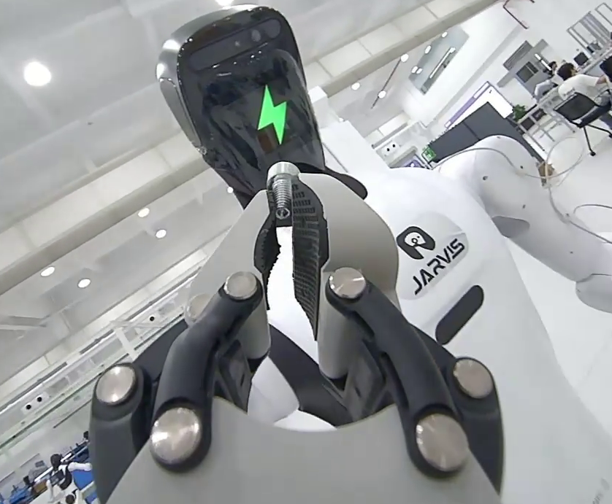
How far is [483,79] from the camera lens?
611.6 cm

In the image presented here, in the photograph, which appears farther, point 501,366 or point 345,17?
point 345,17

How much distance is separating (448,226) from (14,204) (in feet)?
17.51

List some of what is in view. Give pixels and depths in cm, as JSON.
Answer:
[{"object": "small threaded bolt", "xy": [282, 185], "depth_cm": 12.7}]

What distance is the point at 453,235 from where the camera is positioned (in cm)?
33.0

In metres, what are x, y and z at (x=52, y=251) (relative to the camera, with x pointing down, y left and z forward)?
(-0.002, 3.087, 4.256)

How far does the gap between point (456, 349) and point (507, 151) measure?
0.28 meters

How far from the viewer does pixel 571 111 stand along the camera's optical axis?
12.390 ft

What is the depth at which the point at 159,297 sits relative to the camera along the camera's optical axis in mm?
6443

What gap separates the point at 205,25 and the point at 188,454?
38.2cm

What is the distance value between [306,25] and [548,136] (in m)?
3.76

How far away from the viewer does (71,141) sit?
152.96 inches

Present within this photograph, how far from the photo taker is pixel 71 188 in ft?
14.09

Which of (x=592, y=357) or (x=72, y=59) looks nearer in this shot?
(x=592, y=357)

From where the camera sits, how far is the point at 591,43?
4.86 m

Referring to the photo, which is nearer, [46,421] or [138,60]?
[138,60]

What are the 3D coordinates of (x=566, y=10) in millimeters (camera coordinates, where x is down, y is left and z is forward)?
(-4168, -4553, 5228)

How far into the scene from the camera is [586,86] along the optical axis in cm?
347.9
